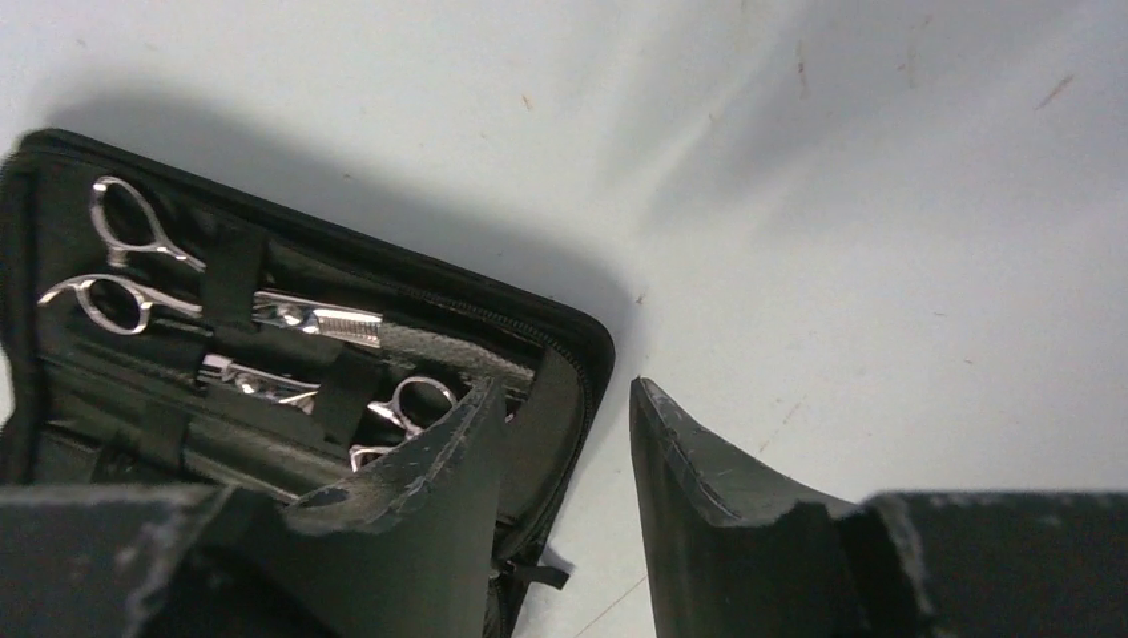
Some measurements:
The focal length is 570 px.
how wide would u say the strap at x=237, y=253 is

around 2cm

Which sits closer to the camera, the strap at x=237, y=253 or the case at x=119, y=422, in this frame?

the strap

